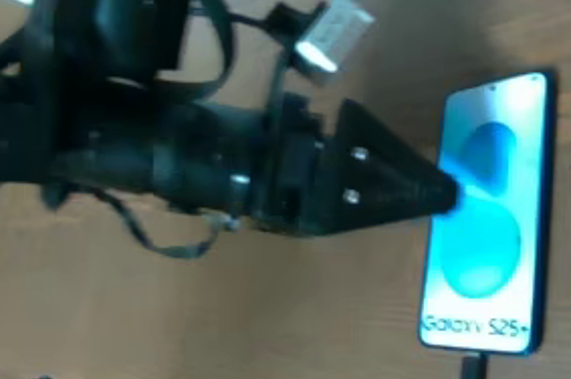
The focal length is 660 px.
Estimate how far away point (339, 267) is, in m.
0.445
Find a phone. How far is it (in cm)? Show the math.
Pixel: (489, 238)
Edges: (479, 349), (497, 82)
Size in pixels = sqrt((497 - 479)^2 + (349 - 82)^2) = 268 px
Real size: about 15.4 cm
Depth = focal length * real size / size in pixels = 660 * 15.4 / 268 = 37.9 cm
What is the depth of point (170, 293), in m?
0.583
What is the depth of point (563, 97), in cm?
36.3
